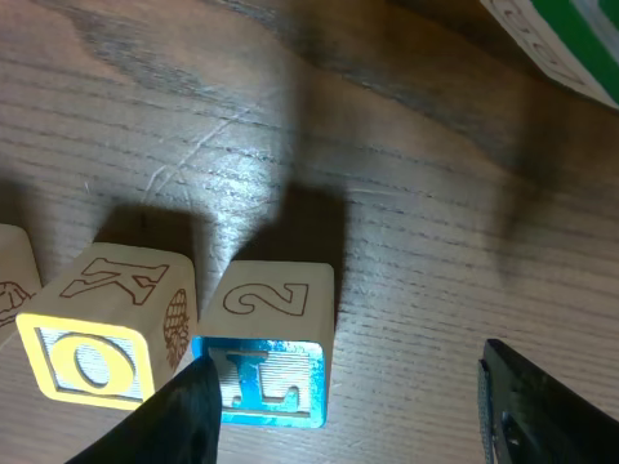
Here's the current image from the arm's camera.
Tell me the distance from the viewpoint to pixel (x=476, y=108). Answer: about 0.091 m
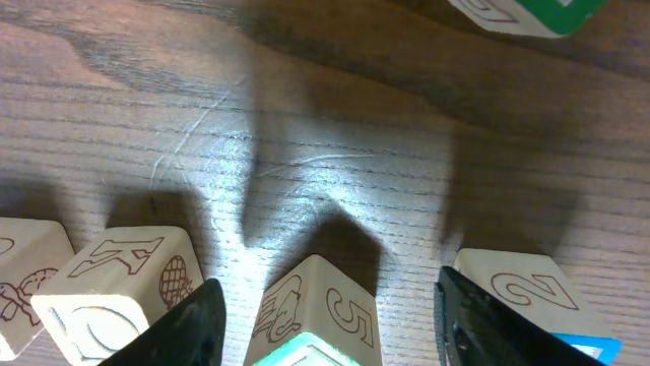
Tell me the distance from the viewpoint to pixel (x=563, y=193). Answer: about 0.094 m
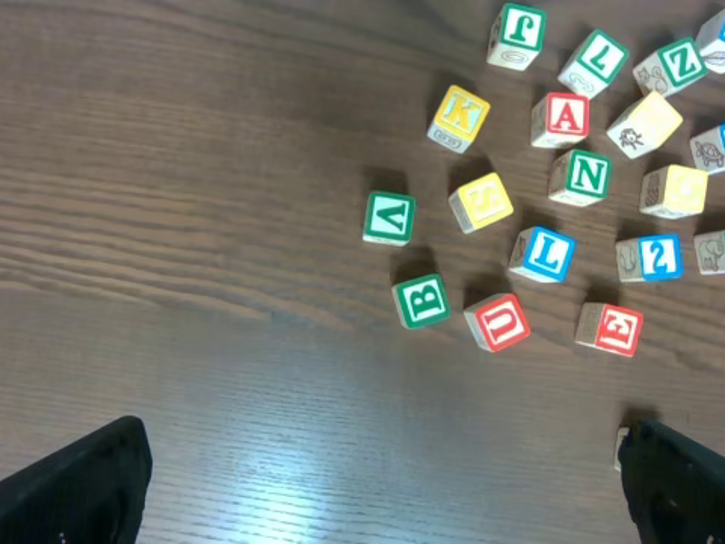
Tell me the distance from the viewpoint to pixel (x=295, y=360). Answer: about 0.344 m
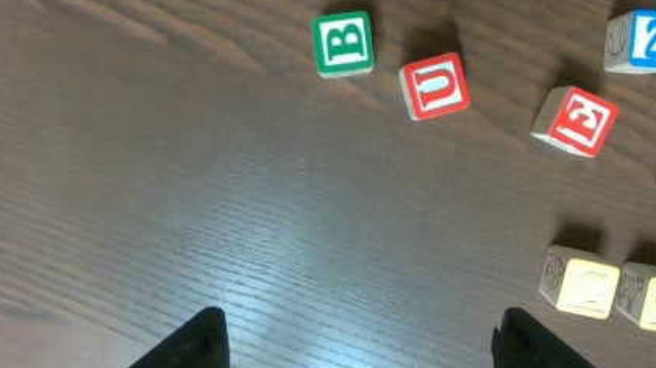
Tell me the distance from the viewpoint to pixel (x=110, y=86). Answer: about 0.305 m
